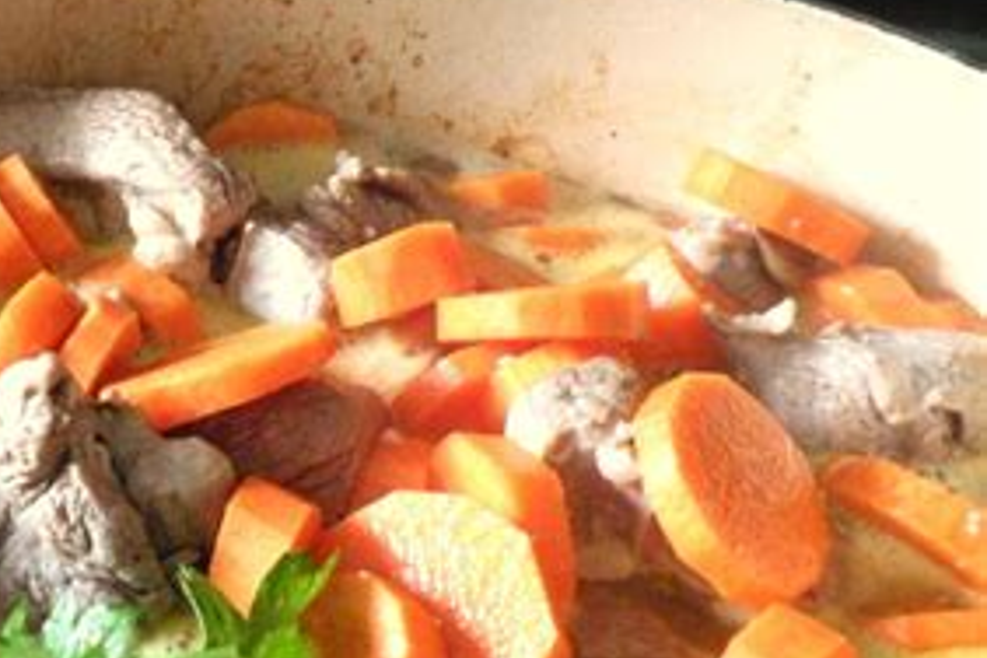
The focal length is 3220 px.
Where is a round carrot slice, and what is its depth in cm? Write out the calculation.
Pixel: (733, 491)
Edge pixels: (666, 383), (796, 596)
Apparent size = √((796 - 666)² + (596 - 383)²) = 250 px
Actual size ≈ 3.9 cm
Distance = focal length × actual size / apparent size = 3220 × 3.9 / 250 = 50.2 cm
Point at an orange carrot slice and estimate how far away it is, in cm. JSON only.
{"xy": [470, 600], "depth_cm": 48.6}
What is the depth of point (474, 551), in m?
0.489
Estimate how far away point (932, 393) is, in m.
0.532
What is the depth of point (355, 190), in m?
0.570
